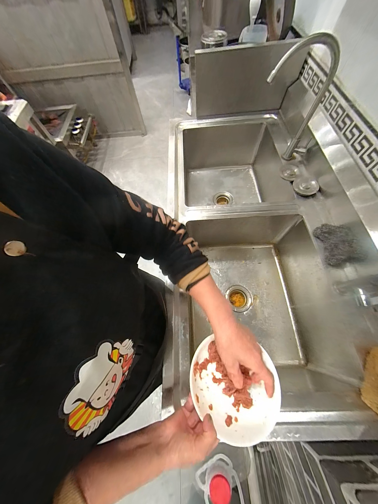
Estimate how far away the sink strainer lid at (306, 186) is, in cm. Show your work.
Endpoints: (292, 186), (319, 186)
Physical size ≈ 10.1 cm
Size in the image = 319 - 292 = 27 px
Focal length ≈ 160 px
Distance from the camera = focal length · physical size / size in the image = 160 · 10.1 / 27 = 59.9 cm
